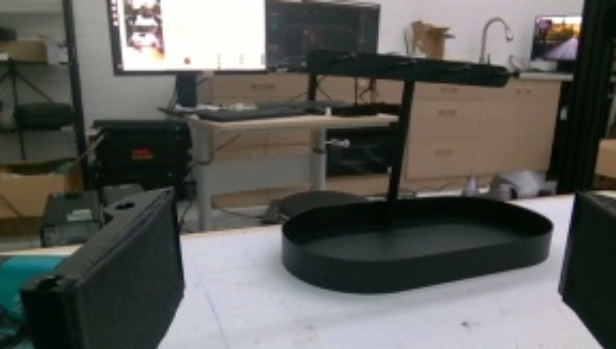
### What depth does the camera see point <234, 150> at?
Around 2.626 m.

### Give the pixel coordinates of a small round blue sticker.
Not visible.

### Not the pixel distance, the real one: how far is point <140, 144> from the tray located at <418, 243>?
Around 2.503 m.

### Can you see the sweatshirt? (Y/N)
N.

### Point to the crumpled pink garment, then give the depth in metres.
Not visible.

